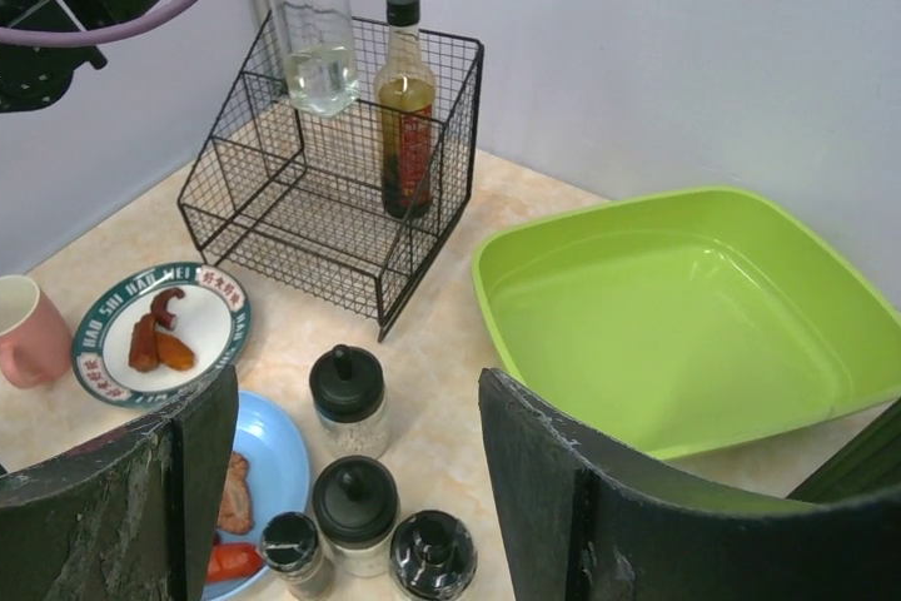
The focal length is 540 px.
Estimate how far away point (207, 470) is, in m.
0.118
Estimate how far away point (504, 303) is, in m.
0.615
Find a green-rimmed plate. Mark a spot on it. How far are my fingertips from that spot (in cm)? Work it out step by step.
Where the fingertips would meet: pixel (357, 379), depth ≈ 14.9 cm
Green-rimmed plate: pixel (210, 309), depth ≈ 63.6 cm
Forward = object depth - fingertip depth = 63.6 - 14.9 = 48.7 cm
Right of the fingertips ≈ -18.6 cm
Down from the fingertips ≈ -1.4 cm
Distance = sqrt(forward^2 + right^2 + down^2) = sqrt(48.7^2 + (-18.6)^2 + (-1.4)^2) = 52.1 cm
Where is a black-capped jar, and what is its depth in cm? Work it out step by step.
Location: (354, 488)
Opposite edges: (315, 516), (397, 516)
Size in pixels = 397 - 315 = 82 px
Physical size ≈ 5.7 cm
Depth = focal length * physical size / size in pixels = 540 * 5.7 / 82 = 37.5 cm
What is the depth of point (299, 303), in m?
0.643
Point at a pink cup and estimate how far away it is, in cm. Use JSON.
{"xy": [30, 328], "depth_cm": 53.1}
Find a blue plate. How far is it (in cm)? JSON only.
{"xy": [270, 443], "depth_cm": 52.1}
